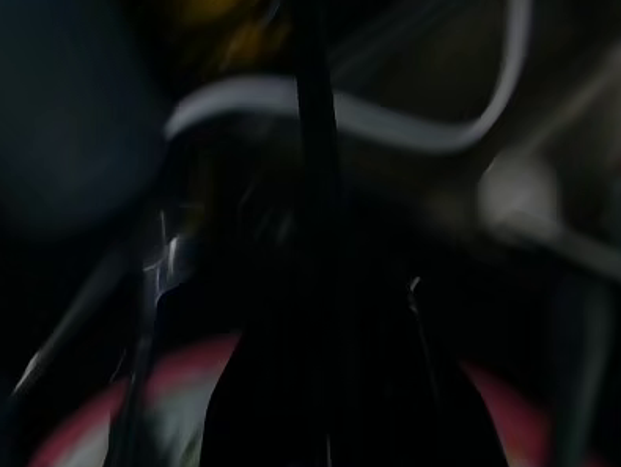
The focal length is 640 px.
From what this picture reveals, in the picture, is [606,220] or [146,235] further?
[606,220]

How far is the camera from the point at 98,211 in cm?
30.6

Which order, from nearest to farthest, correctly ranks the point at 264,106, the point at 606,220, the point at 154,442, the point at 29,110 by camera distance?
1. the point at 154,442
2. the point at 29,110
3. the point at 264,106
4. the point at 606,220

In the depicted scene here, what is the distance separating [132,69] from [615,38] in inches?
21.03

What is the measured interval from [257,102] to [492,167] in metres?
0.248

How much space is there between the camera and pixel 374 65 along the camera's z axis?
0.432 m

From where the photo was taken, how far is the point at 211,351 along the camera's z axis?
228 millimetres

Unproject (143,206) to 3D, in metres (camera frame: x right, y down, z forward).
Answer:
(-0.081, -0.013, 0.307)

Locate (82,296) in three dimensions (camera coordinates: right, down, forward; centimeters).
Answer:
(-9.6, 2.6, 26.7)

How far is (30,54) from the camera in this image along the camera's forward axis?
9.65 inches

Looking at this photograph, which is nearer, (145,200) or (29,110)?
(29,110)

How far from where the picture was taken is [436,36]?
1.549 ft

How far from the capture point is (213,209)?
0.971 ft

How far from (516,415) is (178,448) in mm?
105

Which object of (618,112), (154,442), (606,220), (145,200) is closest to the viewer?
(154,442)

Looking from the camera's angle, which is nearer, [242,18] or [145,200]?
[145,200]

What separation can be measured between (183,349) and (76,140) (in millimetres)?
114

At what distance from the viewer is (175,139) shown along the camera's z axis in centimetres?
34.2

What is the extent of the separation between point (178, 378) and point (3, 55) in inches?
5.55

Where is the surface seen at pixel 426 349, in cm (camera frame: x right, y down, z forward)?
(1.5, 1.4, 8.3)

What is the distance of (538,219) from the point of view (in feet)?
1.736

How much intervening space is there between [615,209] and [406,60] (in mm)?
201

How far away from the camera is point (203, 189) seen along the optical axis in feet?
1.011
